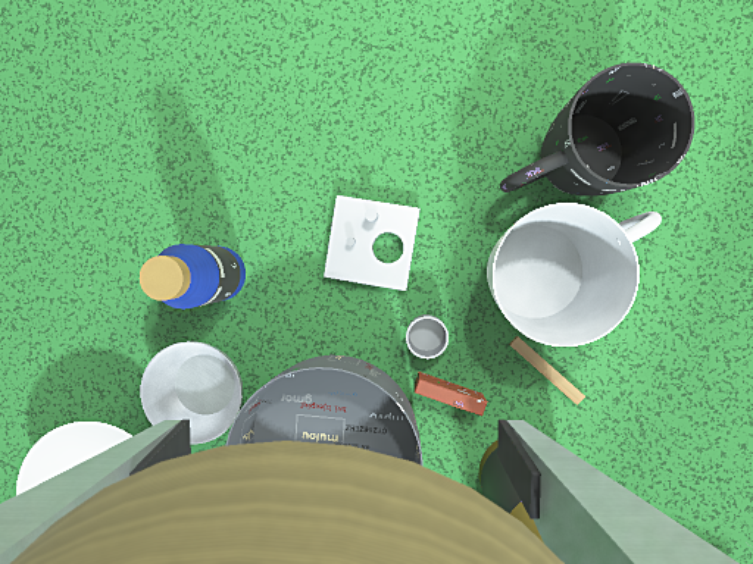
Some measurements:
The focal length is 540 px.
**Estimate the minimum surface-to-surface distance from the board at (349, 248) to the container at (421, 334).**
2.3cm

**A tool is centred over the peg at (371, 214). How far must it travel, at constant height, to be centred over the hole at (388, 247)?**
2.9cm

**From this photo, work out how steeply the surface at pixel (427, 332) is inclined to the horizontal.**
0°

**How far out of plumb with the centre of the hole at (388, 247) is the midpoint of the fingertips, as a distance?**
6.3cm

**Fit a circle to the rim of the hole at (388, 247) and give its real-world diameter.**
2.6cm

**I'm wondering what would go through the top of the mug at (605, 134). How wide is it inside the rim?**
7.5cm

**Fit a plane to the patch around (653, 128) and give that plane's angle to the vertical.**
3°

